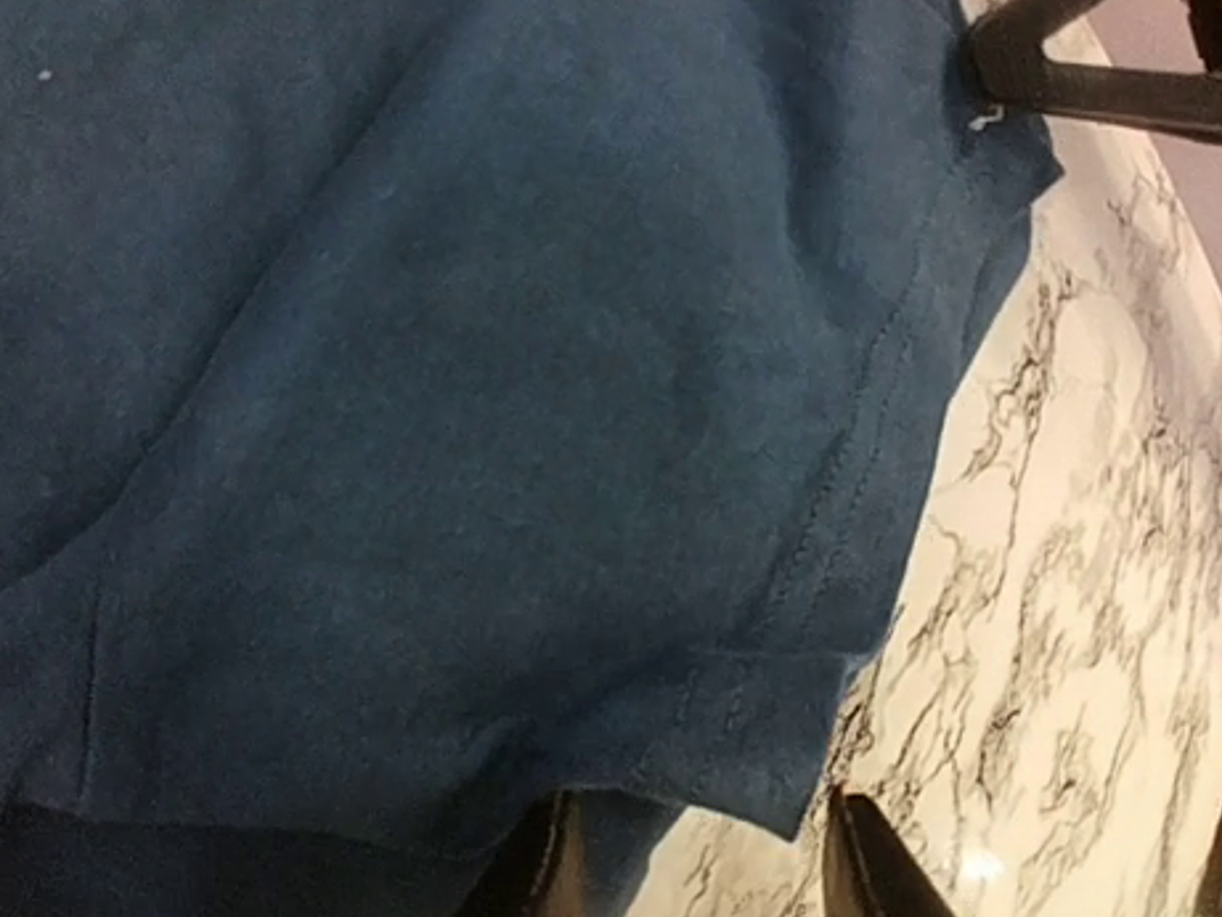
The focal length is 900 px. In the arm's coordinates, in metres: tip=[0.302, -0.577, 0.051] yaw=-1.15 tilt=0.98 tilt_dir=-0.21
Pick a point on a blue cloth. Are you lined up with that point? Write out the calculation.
Blue cloth: at (428, 234)
Where the gripper would land, going straight down: (550, 799)
Gap right in the picture ≈ -0.025 m
Gap up in the picture ≈ 0.079 m
Picture right, in the arm's axes = (cos(yaw), sin(yaw)) = (cos(-1.15), sin(-1.15)) = (0.408, -0.913)
Picture up, in the arm's axes = (-sin(yaw), cos(yaw)) = (0.913, 0.408)
Move = gap right * picture right + gap up * picture up = -0.025 * (0.408, -0.913) + 0.079 * (0.913, 0.408) = (0.062, 0.055) m
Target = tip + move = (0.302, -0.577) + (0.062, 0.055) = (0.364, -0.522) m
Length of the move = sqrt(0.062^2 + 0.055^2) = 0.083 m
Lined up (within 0.02 m)? 0.083 >= 0.02, so no
